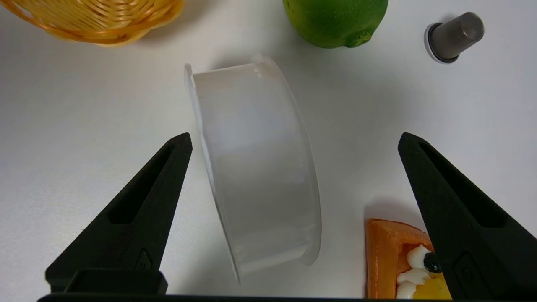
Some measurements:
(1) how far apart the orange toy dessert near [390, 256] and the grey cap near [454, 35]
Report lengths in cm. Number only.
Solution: 17.4
